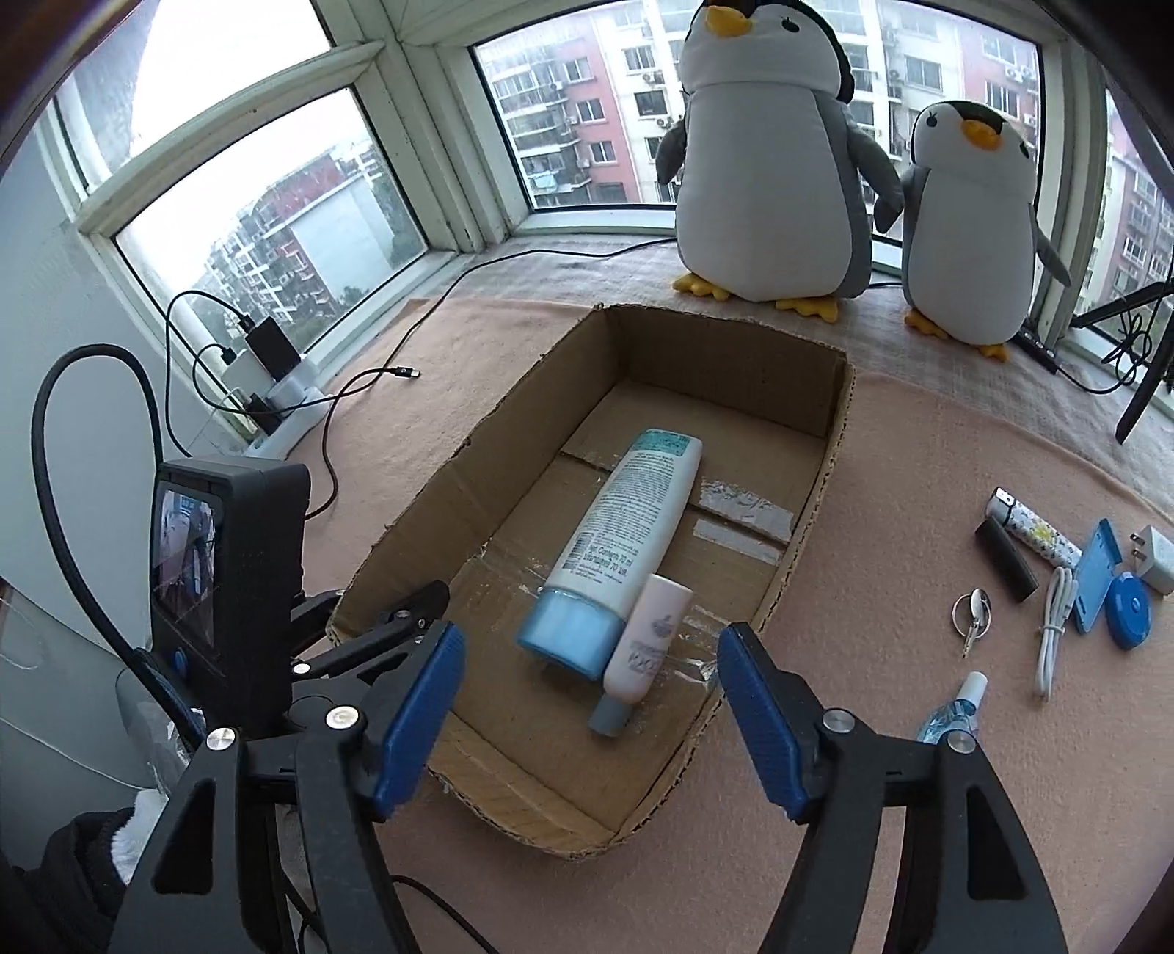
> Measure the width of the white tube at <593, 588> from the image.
Maybe 4.3 centimetres.
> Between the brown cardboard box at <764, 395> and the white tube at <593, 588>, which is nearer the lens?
the white tube
